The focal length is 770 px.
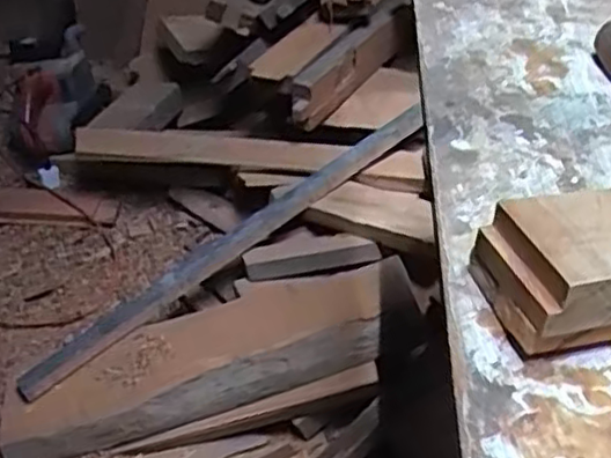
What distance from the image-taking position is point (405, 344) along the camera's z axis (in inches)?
47.05

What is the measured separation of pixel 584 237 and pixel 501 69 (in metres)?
0.307

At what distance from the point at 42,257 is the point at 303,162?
0.562 meters

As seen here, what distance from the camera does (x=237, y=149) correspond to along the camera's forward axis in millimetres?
1538

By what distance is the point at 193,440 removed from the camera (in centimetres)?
120.5

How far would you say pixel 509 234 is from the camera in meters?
0.470

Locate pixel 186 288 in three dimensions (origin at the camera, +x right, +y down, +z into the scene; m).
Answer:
(-0.204, 0.103, 1.328)

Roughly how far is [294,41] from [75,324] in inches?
28.60

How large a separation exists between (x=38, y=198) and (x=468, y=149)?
4.153 feet

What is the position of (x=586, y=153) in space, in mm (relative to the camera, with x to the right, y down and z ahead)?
(223, -60, 613)

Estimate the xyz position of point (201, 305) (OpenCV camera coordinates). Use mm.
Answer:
(-179, 133, 1335)

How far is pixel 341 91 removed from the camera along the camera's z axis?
63.06 inches

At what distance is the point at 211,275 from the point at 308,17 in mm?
645

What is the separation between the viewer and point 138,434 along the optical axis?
1195 mm

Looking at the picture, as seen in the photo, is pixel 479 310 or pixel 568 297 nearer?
pixel 568 297

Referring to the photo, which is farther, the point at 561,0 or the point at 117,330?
the point at 117,330

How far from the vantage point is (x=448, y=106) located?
0.656 metres

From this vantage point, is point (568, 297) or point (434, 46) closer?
point (568, 297)

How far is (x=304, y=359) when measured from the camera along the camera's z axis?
3.933 feet

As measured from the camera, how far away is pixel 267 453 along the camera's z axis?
3.992ft

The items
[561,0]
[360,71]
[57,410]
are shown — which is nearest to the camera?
[561,0]

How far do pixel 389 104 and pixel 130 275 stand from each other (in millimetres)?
655

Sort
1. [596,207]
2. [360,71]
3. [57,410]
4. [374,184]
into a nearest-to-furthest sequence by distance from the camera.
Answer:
[596,207] → [57,410] → [374,184] → [360,71]
